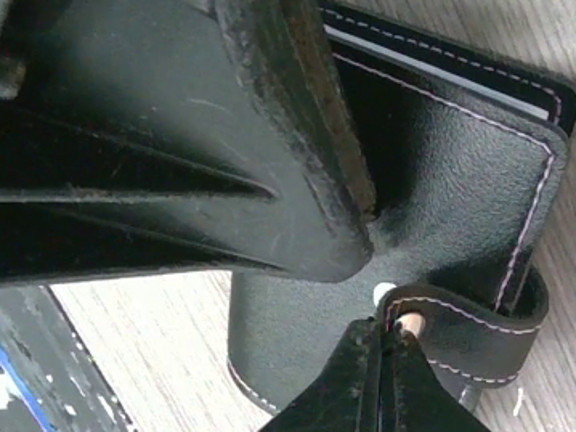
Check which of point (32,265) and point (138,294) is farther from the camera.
point (138,294)
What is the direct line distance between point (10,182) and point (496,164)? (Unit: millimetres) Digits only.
78
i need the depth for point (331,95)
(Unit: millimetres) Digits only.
115
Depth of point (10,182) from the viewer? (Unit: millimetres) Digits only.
93
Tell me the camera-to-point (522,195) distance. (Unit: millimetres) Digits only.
121
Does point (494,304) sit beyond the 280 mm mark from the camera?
No.
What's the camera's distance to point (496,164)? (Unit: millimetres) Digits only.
122
